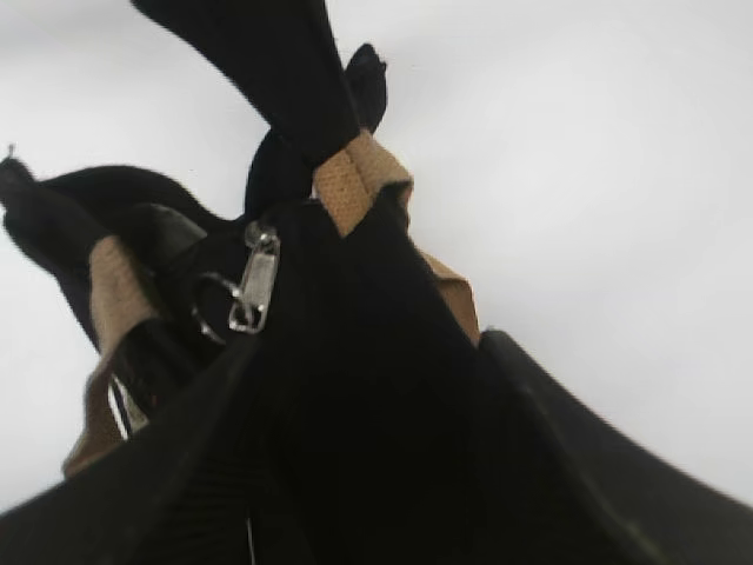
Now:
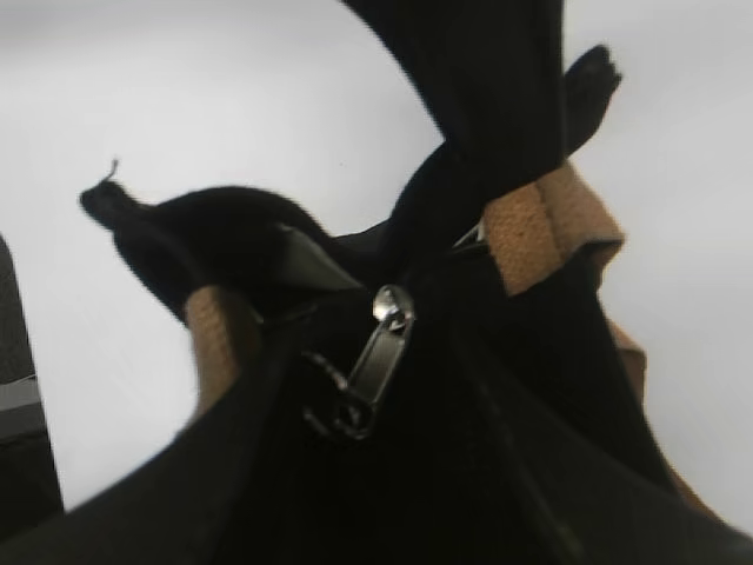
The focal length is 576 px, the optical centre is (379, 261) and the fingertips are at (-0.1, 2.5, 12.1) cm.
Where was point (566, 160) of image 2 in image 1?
[362, 129]
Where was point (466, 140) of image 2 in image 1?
[286, 125]
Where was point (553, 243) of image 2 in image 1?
[364, 190]
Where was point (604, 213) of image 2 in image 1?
[397, 164]
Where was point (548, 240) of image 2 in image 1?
[360, 189]
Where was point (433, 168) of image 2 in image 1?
[267, 149]
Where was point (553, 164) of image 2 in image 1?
[353, 133]
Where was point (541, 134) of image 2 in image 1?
[339, 110]
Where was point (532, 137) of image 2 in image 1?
[332, 112]
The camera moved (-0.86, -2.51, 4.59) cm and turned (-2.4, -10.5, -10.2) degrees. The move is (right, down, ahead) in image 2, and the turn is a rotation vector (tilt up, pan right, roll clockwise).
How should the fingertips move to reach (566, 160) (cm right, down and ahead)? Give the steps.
Match in image 1: (362, 129)
Lens distortion: small
With the camera's turn undone = (362, 129) rotated by (2.4, 10.5, 10.2) degrees = (495, 110)
Disparity in x = 495 - 566 = -71 px
Pixels from centre = 495 - 379 = 116 px
Depth = (focal length * move right - pixels from centre * move ahead) / disparity = (576 * (-0.86) - 116 * 4.59) / (-71) = (-495.36 - 532.44) / (-71) = -1027.8 / (-71) = 14.5 cm
Right of the camera = (x - centre x) * depth / focal length = (566 - 379) * 14.5 / 576 = 4.7 cm
Down from the camera = (y - centre y) * depth / focal length = (160 - 261) * 14.5 / 576 = -2.5 cm
Offset = (right, down, depth) - fingertips = (4.7, -2.5, 14.5) - (-0.1, 2.5, 12.1) = (4.8, -5.0, 2.4) cm
Between the fingers? no
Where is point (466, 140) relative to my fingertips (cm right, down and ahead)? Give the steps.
Match in image 1: (286, 125)
Lens distortion: small
With the camera's turn undone = (286, 125) rotated by (2.4, 10.5, 10.2) degrees = (419, 96)
Disparity in x = 419 - 466 = -47 px
Pixels from centre = 419 - 379 = 40 px
Depth = (focal length * move right - pixels from centre * move ahead) / disparity = (576 * (-0.86) - 40 * 4.59) / (-47) = (-495.36 - 183.6) / (-47) = -678.96 / (-47) = 14.4 cm
Right of the camera = (x - centre x) * depth / focal length = (466 - 379) * 14.4 / 576 = 2.2 cm
Down from the camera = (y - centre y) * depth / focal length = (140 - 261) * 14.4 / 576 = -3.0 cm
Offset = (right, down, depth) - fingertips = (2.2, -3.0, 14.4) - (-0.1, 2.5, 12.1) = (2.3, -5.5, 2.3) cm
Between the fingers? no
